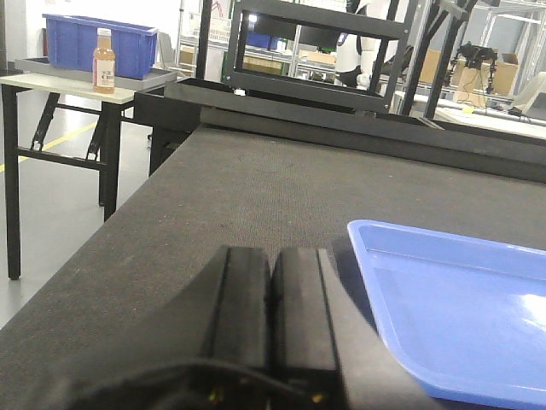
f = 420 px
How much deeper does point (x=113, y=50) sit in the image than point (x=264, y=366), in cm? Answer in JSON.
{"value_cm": 123.5}

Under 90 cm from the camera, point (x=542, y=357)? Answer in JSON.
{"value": true}

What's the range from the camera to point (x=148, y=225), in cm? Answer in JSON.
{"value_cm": 46.9}

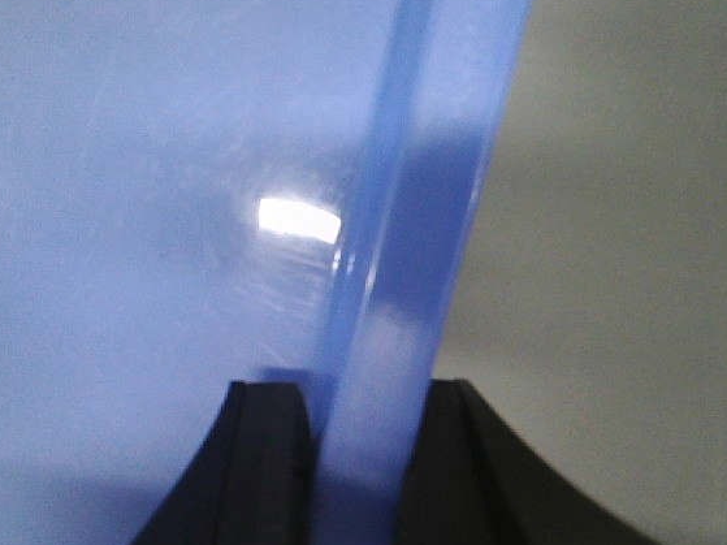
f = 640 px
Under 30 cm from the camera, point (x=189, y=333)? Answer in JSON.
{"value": true}

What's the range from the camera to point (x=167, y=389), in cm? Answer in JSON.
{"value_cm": 15.2}

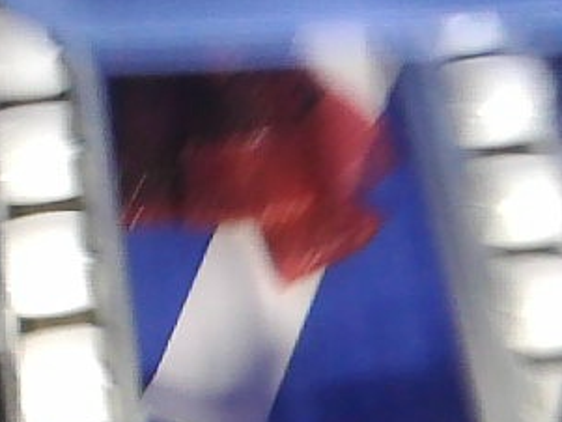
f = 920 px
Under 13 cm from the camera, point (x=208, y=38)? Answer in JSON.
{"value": false}

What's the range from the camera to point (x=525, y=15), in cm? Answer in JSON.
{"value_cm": 30.1}

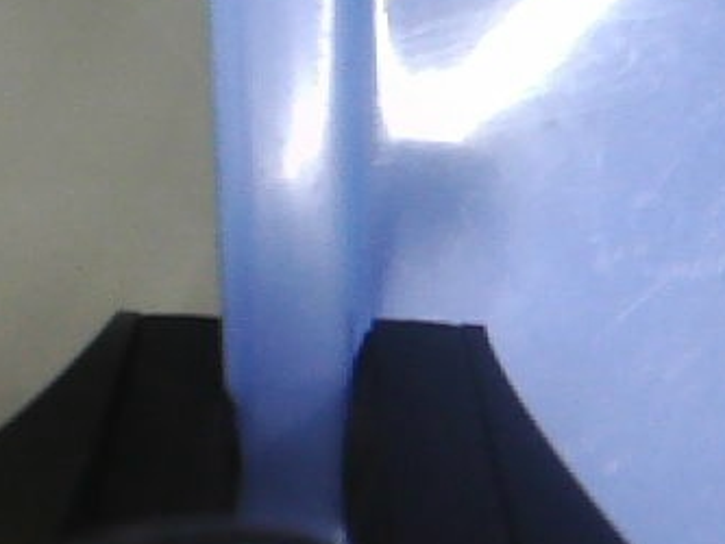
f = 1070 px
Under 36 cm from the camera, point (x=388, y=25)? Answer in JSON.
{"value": true}

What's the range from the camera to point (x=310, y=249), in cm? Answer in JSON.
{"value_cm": 10.4}

